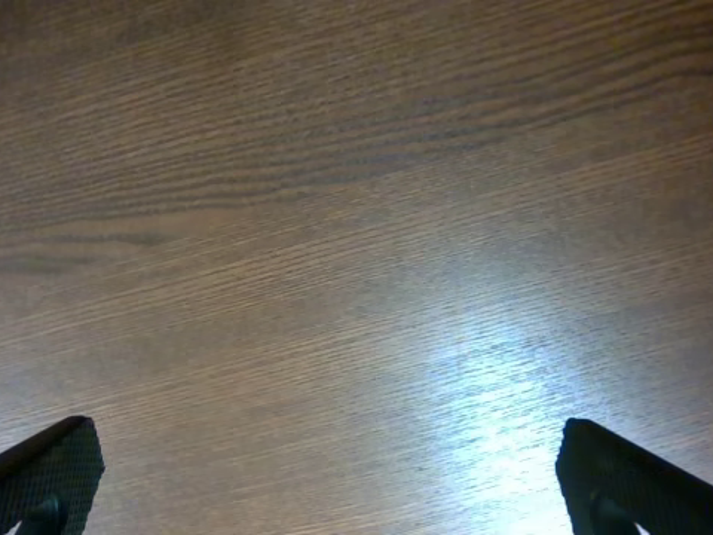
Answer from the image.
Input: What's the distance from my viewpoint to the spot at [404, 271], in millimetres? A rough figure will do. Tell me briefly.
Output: The range from the camera to the spot at [404, 271] is 241 mm.
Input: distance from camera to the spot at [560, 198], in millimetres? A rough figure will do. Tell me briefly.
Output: From the viewpoint of this photo, the spot at [560, 198] is 237 mm away.
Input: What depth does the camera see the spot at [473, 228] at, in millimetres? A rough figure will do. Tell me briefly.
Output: The spot at [473, 228] has a depth from the camera of 237 mm.
